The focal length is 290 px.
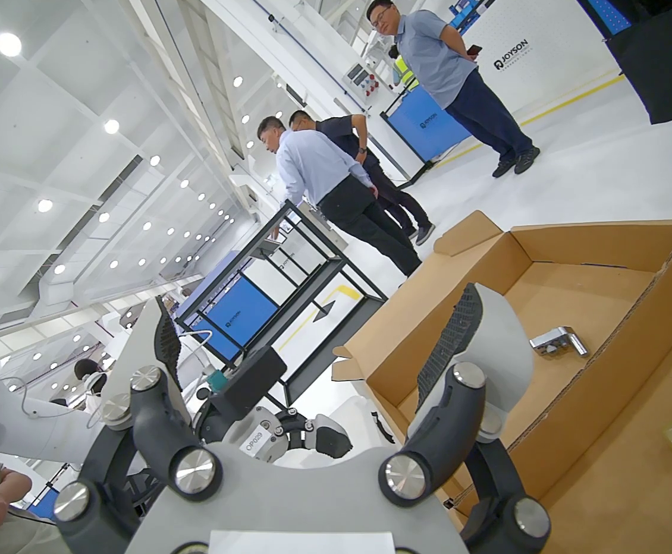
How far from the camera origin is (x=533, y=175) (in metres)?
2.173

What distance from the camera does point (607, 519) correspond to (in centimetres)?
19.4

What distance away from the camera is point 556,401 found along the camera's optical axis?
22.6 centimetres

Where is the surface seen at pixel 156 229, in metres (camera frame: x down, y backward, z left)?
(-0.912, -5.434, 3.613)

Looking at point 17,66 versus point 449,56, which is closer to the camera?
point 449,56

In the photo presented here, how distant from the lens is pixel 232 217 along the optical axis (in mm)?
5928

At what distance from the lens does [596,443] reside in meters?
0.236

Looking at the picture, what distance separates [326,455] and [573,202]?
196.9 centimetres

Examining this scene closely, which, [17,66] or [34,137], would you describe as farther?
[34,137]

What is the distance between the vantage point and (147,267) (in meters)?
5.486

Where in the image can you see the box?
[601, 282]

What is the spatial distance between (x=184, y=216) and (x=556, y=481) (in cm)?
659.1

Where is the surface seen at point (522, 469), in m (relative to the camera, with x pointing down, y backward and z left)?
(0.155, -0.227, -0.149)

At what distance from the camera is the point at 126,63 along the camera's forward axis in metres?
3.163

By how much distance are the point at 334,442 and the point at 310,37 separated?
485.2cm

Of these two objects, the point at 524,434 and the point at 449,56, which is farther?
the point at 449,56

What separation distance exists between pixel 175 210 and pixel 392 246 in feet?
17.199

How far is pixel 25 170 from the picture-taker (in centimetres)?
284.4
